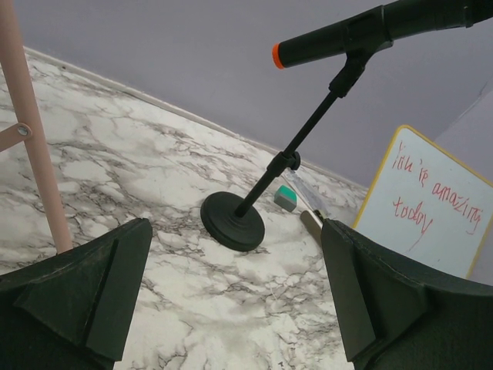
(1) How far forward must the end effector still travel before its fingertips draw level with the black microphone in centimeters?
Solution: 23.2 centimeters
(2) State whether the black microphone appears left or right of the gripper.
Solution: right
